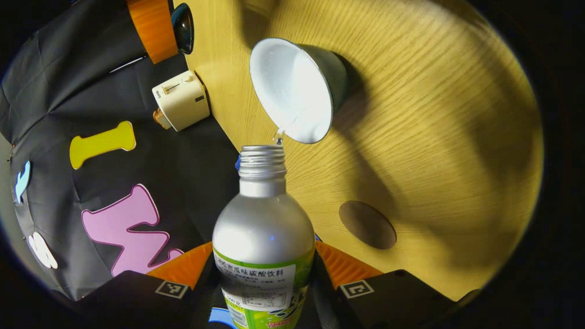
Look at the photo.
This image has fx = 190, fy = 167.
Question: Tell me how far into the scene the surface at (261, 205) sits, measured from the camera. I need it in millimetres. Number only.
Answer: 97

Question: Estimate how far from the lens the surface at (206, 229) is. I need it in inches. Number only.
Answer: 18.6

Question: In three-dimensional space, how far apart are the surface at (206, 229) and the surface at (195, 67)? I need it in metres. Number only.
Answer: 0.590

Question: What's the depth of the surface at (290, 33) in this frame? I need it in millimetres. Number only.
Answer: 133

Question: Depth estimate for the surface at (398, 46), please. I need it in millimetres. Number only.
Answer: 76

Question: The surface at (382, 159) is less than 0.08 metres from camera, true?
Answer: No.

